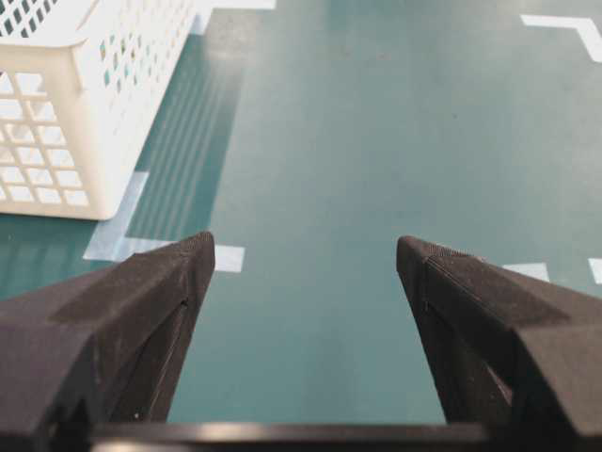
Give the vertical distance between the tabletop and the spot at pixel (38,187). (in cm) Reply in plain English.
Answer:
The spot at pixel (38,187) is 2.9 centimeters above the tabletop.
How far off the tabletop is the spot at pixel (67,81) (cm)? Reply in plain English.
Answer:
Measured up from the tabletop, the spot at pixel (67,81) is at 10.5 centimeters.
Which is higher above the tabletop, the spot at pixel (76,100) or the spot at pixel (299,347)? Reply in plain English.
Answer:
The one that's higher is the spot at pixel (76,100).
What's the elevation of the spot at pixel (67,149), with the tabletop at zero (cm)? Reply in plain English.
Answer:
Measured up from the tabletop, the spot at pixel (67,149) is at 6.0 centimeters.
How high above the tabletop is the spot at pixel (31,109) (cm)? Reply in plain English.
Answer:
Relative to the tabletop, the height of the spot at pixel (31,109) is 8.6 centimeters.
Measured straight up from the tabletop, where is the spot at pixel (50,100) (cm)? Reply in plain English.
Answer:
Measured up from the tabletop, the spot at pixel (50,100) is at 9.3 centimeters.
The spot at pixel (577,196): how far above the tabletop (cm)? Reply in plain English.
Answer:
The spot at pixel (577,196) is 0.0 centimeters above the tabletop.
